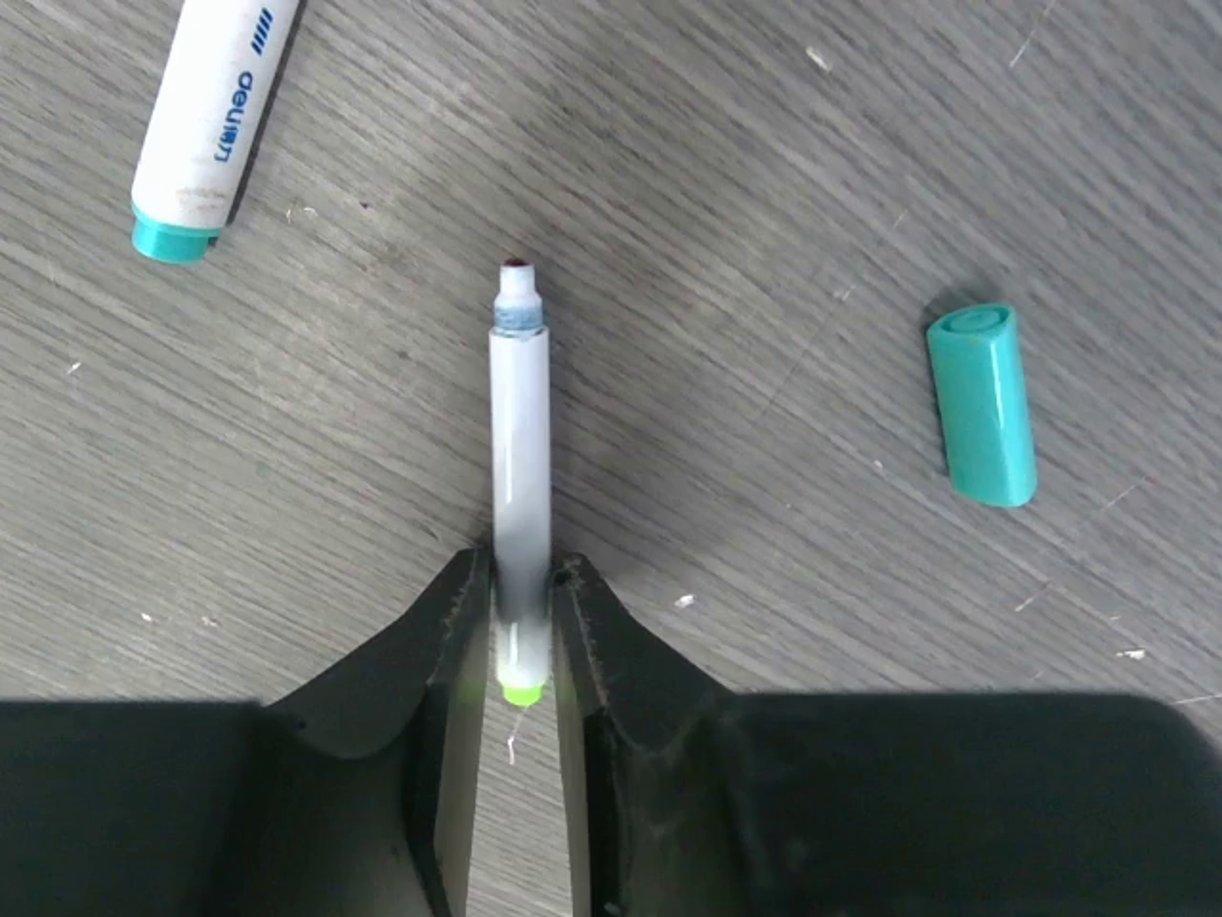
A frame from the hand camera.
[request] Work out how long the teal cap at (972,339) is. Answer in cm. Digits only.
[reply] 3.2
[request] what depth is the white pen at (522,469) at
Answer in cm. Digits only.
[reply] 13.1
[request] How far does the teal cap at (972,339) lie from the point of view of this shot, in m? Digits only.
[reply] 0.119
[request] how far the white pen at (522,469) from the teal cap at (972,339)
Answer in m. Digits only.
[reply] 0.069
